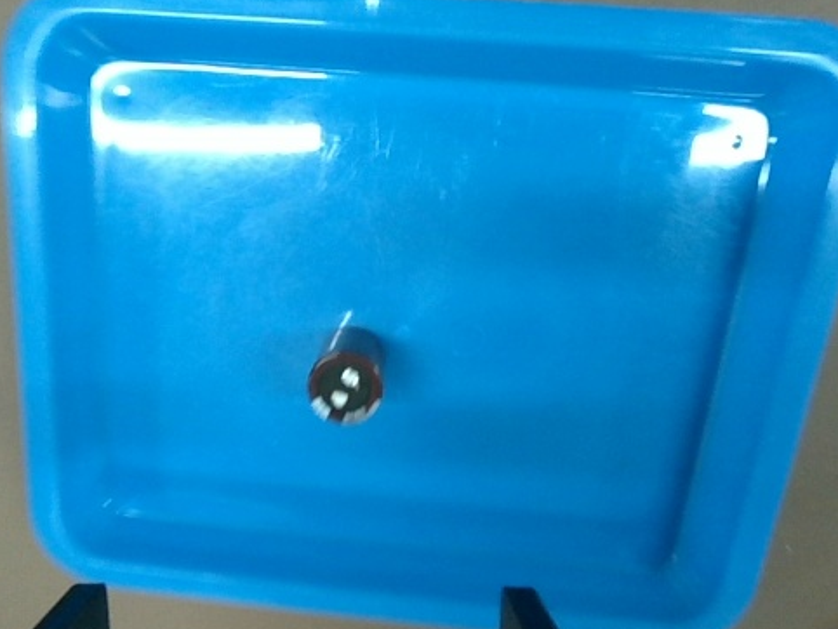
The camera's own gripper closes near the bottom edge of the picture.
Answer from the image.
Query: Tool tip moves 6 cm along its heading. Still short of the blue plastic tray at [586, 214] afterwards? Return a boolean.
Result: True
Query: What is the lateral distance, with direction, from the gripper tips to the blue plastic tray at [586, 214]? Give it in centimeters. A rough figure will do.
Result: right: 11
